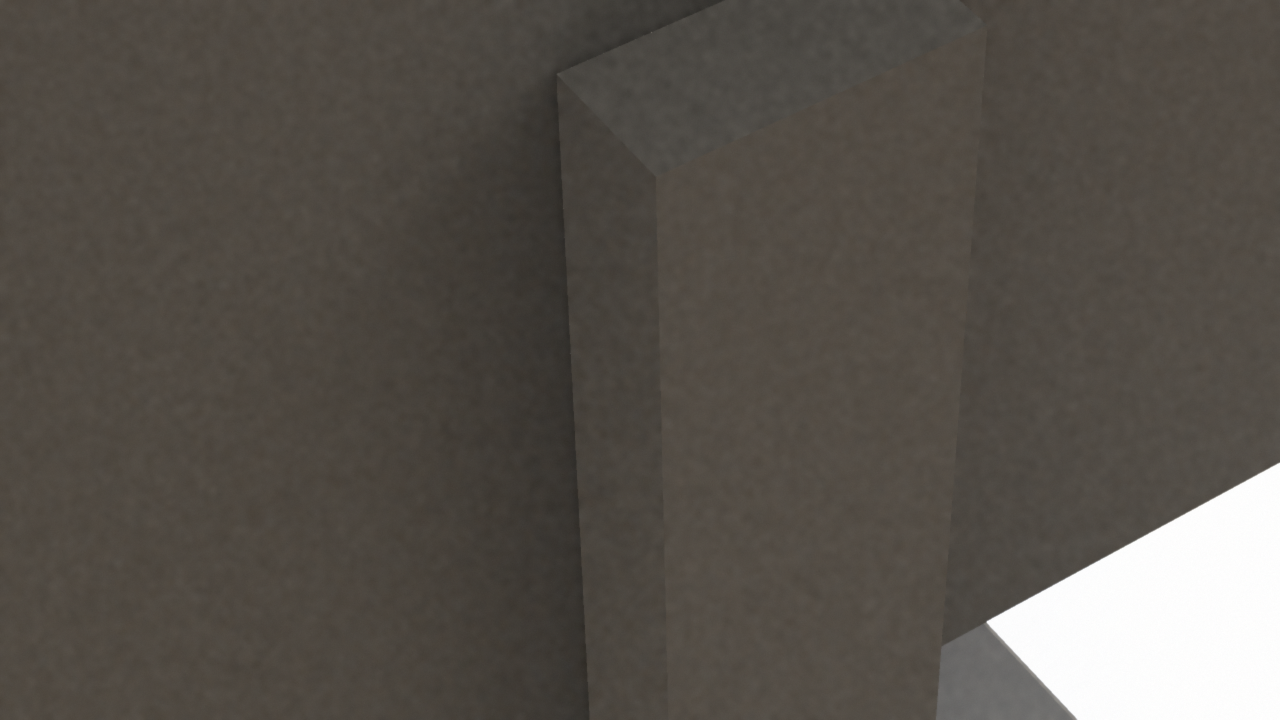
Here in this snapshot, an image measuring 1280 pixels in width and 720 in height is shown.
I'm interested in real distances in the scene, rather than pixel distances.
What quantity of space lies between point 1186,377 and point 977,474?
48 mm

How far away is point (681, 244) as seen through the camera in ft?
1.446

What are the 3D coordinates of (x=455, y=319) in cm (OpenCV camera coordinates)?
(-2.7, -0.6, 46.6)

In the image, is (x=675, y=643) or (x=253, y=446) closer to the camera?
(x=253, y=446)

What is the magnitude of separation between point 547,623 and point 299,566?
59 millimetres

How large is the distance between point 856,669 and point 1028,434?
62 millimetres

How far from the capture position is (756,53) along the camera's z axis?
44.6 centimetres

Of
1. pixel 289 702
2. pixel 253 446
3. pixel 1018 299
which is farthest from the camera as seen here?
pixel 1018 299

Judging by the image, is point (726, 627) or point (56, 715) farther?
point (726, 627)

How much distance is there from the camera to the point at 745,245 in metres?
0.449

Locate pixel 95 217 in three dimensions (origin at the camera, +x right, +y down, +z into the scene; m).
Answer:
(-0.070, -0.018, 0.414)

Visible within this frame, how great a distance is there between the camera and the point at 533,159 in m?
0.454

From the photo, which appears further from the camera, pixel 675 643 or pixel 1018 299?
pixel 1018 299

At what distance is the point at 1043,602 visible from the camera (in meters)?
0.738

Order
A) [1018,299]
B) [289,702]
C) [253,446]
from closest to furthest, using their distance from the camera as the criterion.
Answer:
[253,446] < [289,702] < [1018,299]

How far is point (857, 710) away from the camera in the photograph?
545mm

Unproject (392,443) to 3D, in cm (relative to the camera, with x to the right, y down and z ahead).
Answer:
(-3.6, 1.2, 47.5)

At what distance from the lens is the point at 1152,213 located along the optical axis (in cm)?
55.2

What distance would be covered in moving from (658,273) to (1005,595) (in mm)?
184

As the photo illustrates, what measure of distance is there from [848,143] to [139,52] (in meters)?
0.103

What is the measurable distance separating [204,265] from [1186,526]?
37.6cm

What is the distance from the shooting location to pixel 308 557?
0.481 m

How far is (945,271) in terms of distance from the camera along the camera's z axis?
18.90 inches
